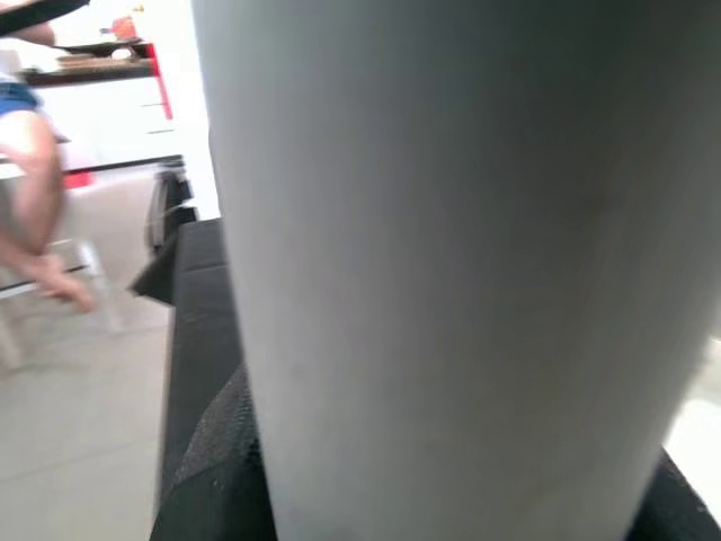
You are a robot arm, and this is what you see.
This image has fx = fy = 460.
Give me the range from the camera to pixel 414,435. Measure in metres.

0.054 metres.

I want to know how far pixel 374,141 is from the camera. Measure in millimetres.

47 millimetres.

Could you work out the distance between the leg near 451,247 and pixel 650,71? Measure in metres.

0.024 metres.

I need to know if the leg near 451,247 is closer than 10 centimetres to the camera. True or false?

True.

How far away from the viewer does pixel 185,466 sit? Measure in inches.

2.6 inches.

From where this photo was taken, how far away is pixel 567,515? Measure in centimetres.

6.0 centimetres.

